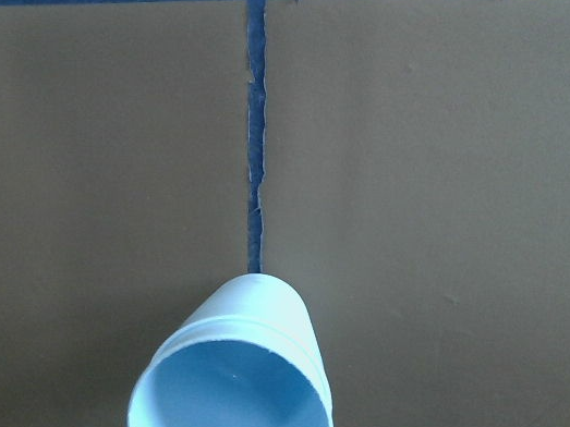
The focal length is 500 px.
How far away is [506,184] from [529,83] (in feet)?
0.174

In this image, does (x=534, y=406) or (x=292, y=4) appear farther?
(x=534, y=406)

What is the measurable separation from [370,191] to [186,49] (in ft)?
0.410

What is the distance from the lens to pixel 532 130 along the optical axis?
0.265 metres

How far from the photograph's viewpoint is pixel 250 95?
269 millimetres

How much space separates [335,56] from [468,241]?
4.83 inches

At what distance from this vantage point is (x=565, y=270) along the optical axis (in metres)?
0.277

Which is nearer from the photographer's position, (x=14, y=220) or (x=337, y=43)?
(x=337, y=43)

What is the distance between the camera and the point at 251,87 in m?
0.269

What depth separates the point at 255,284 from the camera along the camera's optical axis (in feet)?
0.861

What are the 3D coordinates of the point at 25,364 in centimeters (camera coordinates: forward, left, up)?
(30.6, 15.8, -9.2)

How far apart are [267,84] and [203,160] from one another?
0.179 ft

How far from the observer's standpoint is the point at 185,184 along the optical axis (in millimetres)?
280

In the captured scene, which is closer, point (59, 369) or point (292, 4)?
point (292, 4)

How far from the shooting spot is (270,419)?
0.251m

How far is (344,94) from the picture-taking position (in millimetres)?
267

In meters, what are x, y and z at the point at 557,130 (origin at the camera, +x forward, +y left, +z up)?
(0.264, -0.141, 0.043)

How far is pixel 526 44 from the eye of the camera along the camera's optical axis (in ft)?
0.844

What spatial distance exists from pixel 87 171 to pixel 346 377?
0.189 metres

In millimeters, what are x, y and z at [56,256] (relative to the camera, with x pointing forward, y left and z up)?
(292, 134, -25)

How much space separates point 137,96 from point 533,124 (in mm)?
211
